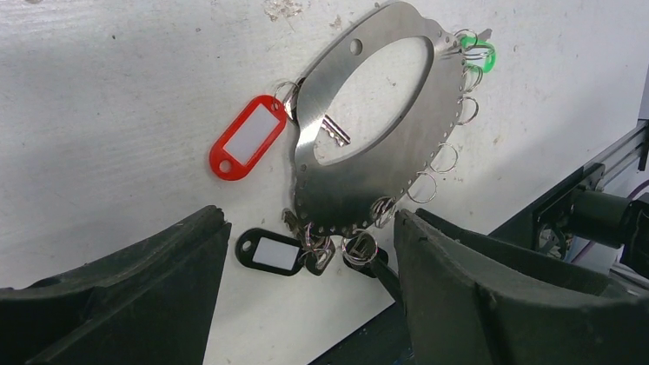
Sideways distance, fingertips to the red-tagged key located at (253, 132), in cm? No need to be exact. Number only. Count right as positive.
-3

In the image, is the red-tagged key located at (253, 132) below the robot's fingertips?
no

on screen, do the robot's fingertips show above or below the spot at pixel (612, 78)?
below

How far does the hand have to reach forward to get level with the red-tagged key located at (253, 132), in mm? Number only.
54

